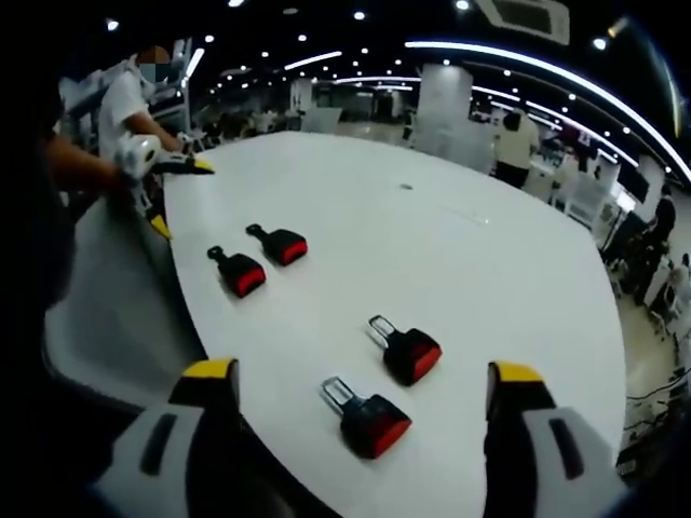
[request] ok so pixel <276, 397> and pixel <227, 281>, which one is further away from the camera in this shot
[reply] pixel <227, 281>
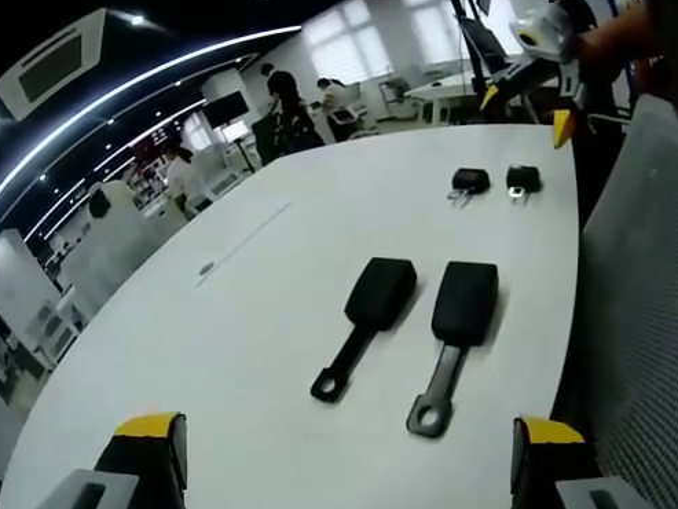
[request] ok so pixel <253, 211> and pixel <105, 209>, which one is further away from the camera in this shot
[reply] pixel <105, 209>
